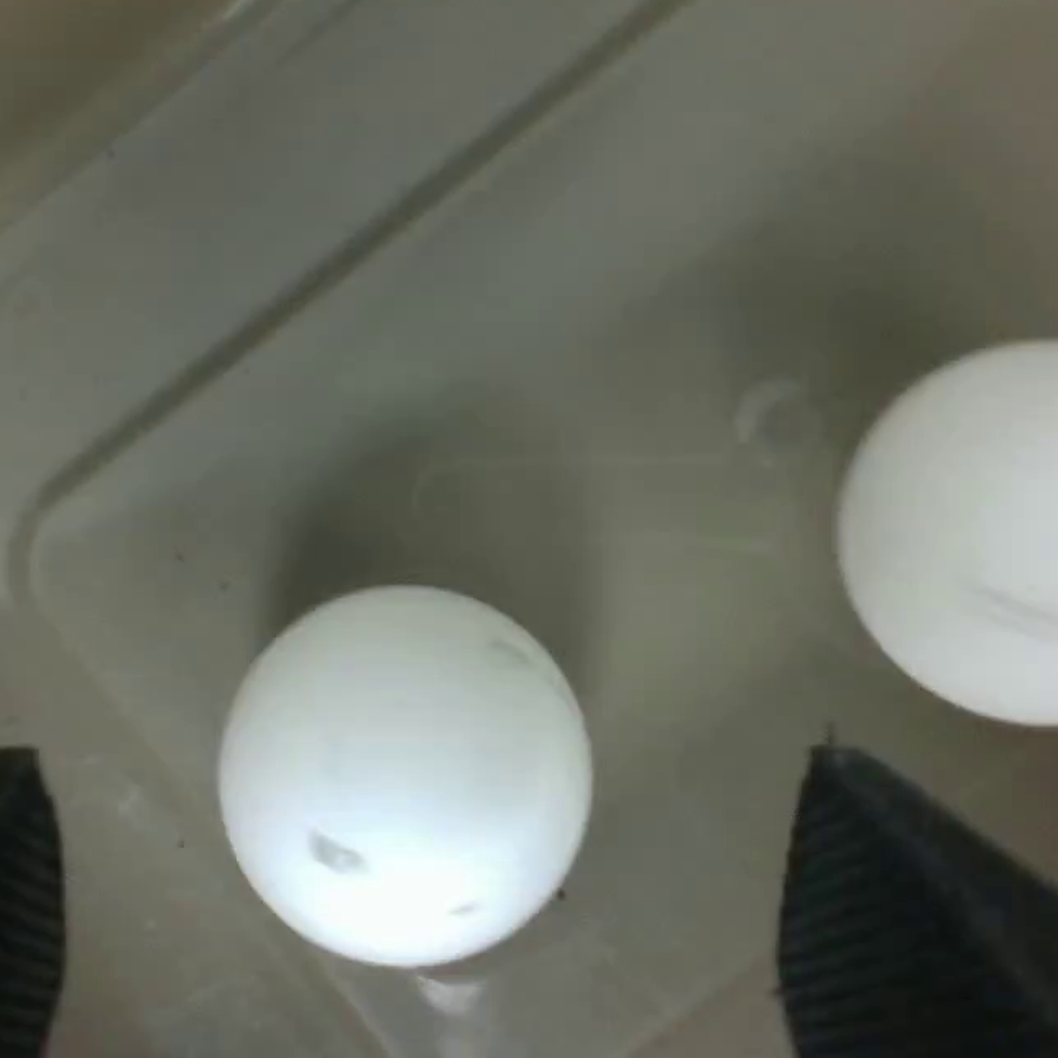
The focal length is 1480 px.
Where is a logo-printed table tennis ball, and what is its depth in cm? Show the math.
Position in the image: (1048, 534)
Edge pixels: (1050, 342), (1050, 725)
Span in pixels = 725 - 342 = 383 px
True span ≈ 3.5 cm
Distance = focal length × true span / span in pixels = 1480 × 3.5 / 383 = 13.5 cm
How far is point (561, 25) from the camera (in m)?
0.172
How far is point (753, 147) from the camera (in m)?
0.170
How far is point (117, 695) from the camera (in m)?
0.172
